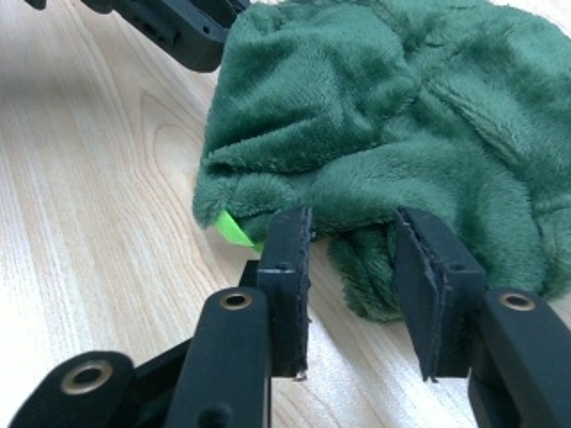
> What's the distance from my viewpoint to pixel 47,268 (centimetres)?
It's roughly 17.3 cm from the lens.
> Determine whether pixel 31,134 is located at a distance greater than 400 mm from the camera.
no
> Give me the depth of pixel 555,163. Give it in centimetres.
Its depth is about 10.8 cm.
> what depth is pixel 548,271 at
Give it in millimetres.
About 102 mm.
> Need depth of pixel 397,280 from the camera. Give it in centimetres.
Its depth is about 9.2 cm.
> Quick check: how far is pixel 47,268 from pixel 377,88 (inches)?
~6.1 in
